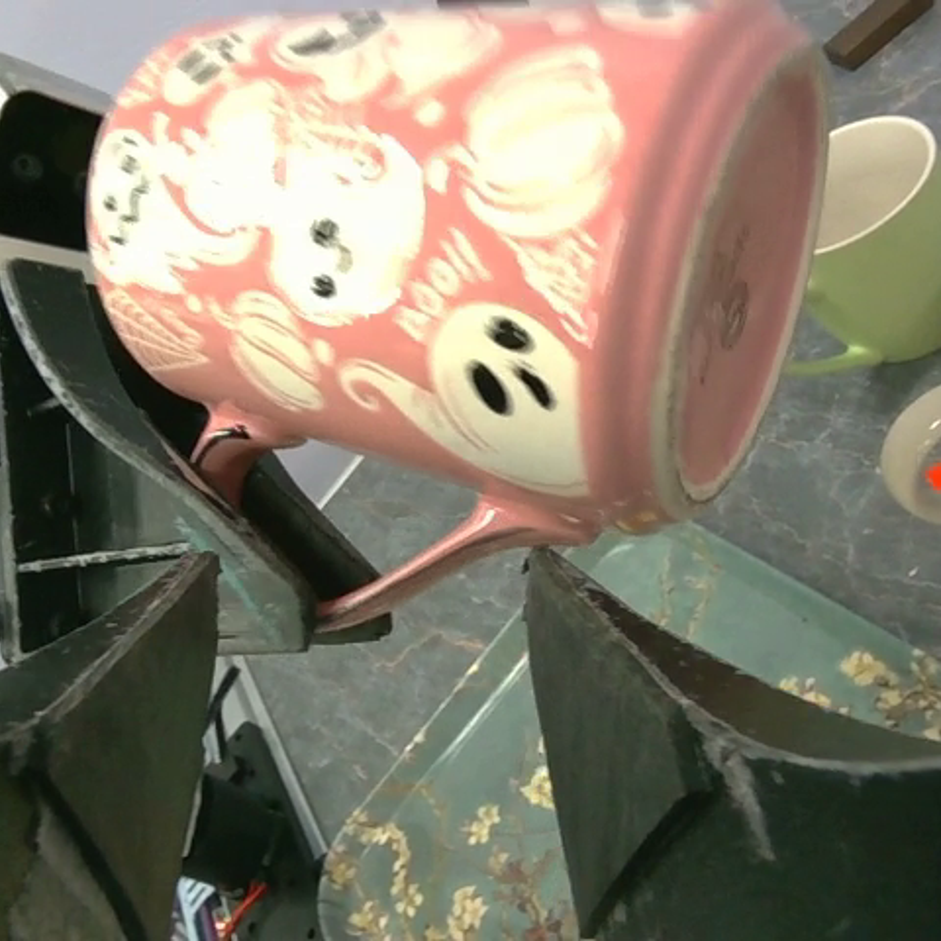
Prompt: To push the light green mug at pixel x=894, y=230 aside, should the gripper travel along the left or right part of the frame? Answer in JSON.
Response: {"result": "right"}

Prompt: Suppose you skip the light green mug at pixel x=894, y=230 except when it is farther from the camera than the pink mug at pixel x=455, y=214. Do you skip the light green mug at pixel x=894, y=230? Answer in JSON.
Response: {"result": "no"}

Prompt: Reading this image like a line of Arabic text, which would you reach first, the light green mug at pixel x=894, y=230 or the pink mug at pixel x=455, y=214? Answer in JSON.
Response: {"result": "the light green mug"}

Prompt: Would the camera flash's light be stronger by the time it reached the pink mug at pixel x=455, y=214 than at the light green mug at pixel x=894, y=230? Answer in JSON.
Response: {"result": "yes"}

